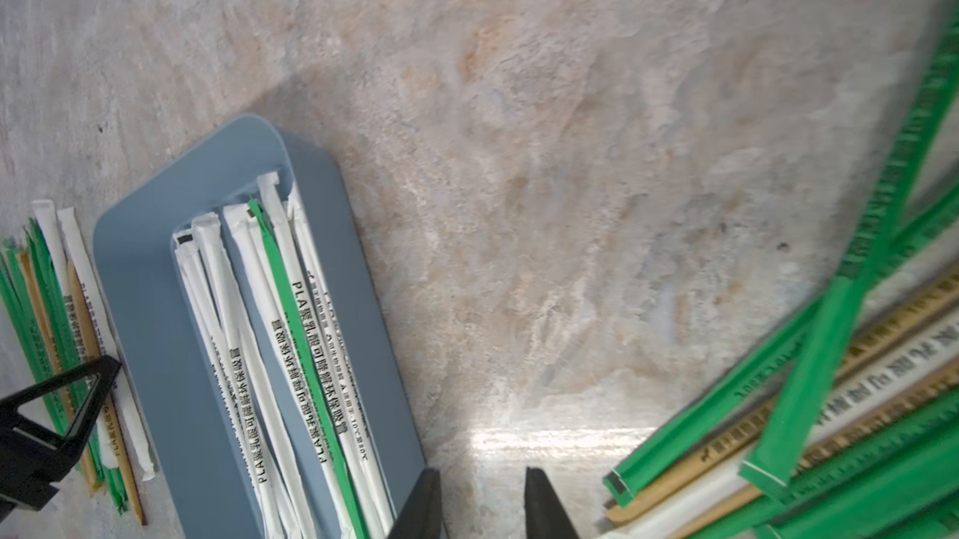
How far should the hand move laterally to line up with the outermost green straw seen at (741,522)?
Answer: 10.4 centimetres to the right.
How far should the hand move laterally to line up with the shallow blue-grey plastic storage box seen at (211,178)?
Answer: 17.3 centimetres to the left.
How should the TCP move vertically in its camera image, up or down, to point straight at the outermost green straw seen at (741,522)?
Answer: Down.
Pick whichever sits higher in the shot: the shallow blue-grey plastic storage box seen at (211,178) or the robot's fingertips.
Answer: The shallow blue-grey plastic storage box seen at (211,178).
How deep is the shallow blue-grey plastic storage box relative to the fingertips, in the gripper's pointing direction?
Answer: 15.5 centimetres.
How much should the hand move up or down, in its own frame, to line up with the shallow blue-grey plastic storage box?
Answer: 4.5 centimetres up.
